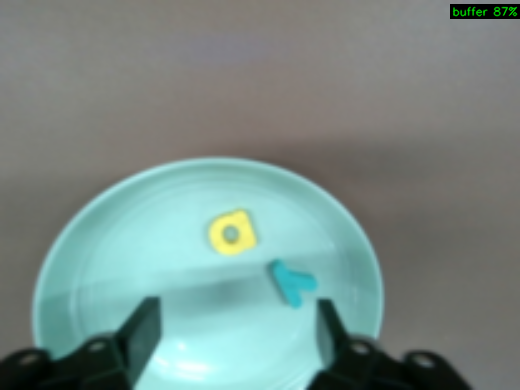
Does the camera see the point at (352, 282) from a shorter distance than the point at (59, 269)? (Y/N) N
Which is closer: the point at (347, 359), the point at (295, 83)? point at (347, 359)
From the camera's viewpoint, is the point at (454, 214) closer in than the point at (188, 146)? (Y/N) N
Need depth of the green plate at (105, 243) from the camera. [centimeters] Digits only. 17.9
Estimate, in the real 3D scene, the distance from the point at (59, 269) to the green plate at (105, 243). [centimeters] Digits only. 2.6
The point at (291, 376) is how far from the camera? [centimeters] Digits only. 21.8
